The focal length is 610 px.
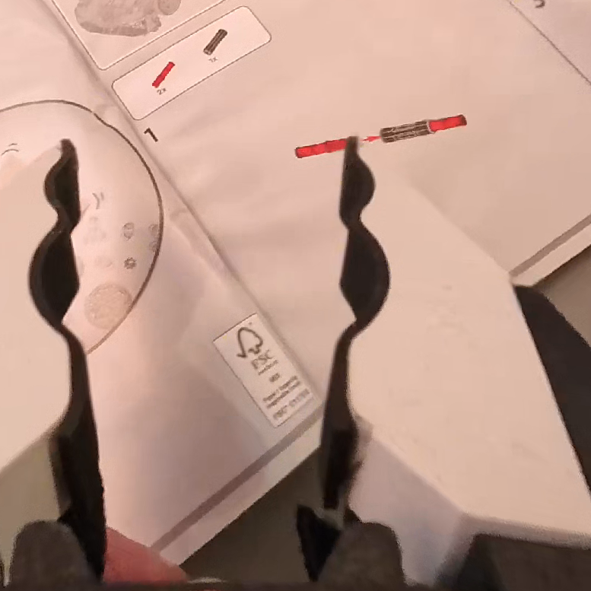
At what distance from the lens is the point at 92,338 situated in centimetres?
16.4

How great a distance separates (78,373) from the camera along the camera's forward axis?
0.248 ft

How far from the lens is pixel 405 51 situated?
0.20 metres

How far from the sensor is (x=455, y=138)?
198mm

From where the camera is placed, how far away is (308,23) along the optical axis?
0.662 ft

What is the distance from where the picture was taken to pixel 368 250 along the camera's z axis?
102 mm

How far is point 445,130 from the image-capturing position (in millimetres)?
198

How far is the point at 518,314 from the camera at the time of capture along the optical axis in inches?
3.61

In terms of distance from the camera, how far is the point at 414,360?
83 millimetres
